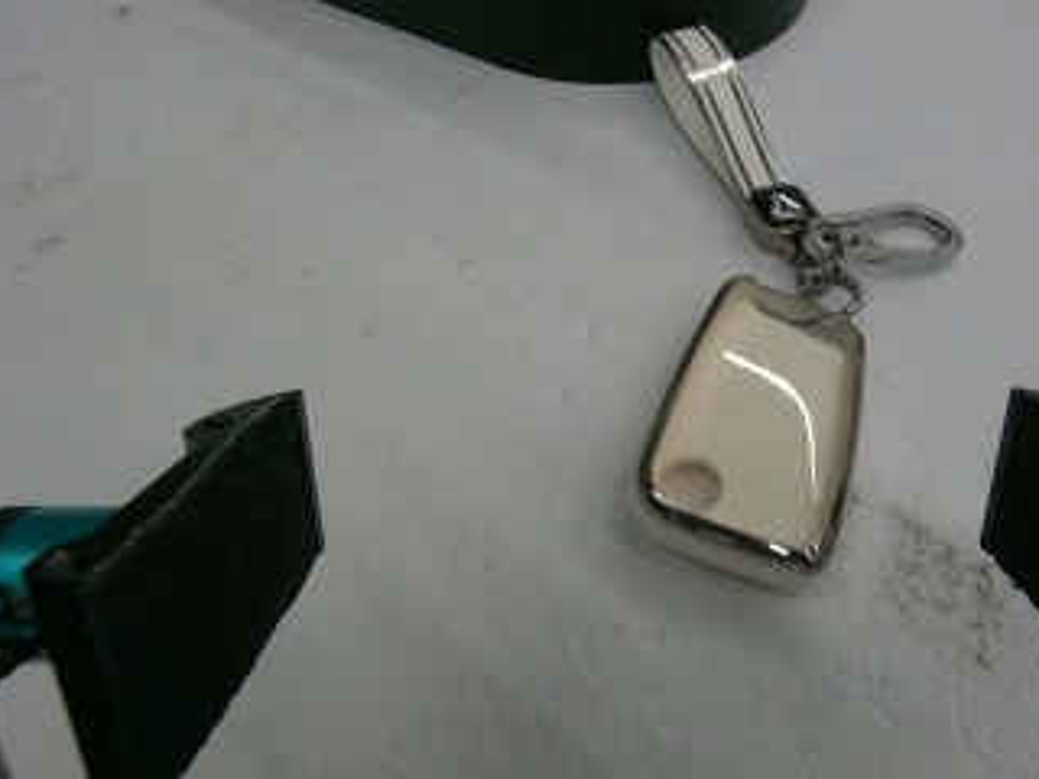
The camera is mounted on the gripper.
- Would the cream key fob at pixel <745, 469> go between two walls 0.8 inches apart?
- no
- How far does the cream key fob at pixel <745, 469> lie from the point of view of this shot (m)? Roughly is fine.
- That's 0.14 metres.
